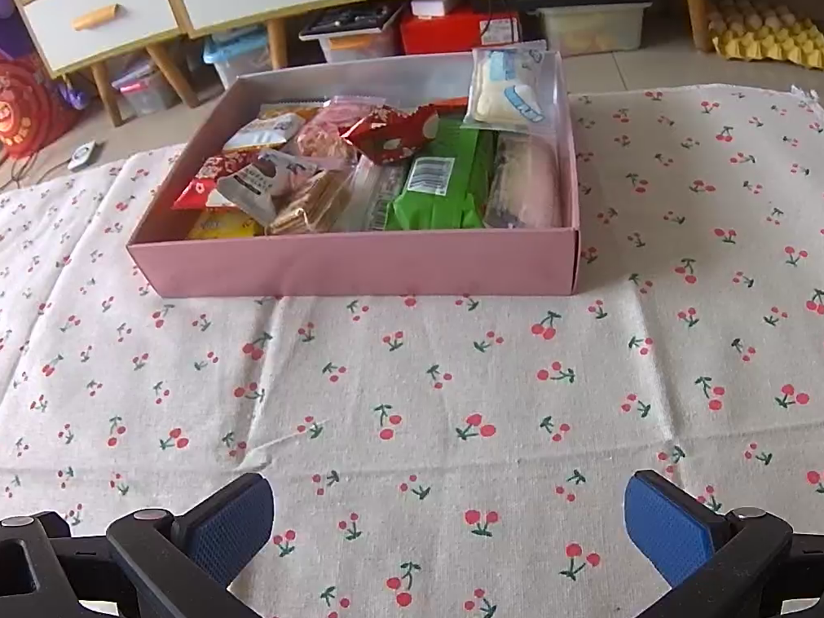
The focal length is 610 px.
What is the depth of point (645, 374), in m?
0.27
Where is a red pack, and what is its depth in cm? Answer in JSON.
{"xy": [396, 134], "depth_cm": 31.9}
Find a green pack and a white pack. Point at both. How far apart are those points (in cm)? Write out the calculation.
Green pack: at (441, 183), depth ≈ 30.6 cm
White pack: at (514, 90), depth ≈ 33.5 cm
Difference across the image ≈ 7.8 cm
Depth difference = 33.5 - 30.6 = 2.9 cm
Distance = √(difference across the image² + depth difference²) = √(7.8² + 2.9²) = 8.3 cm
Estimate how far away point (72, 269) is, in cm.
38.6
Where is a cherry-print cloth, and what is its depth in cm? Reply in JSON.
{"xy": [490, 391], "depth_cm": 28.1}
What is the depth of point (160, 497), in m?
0.26
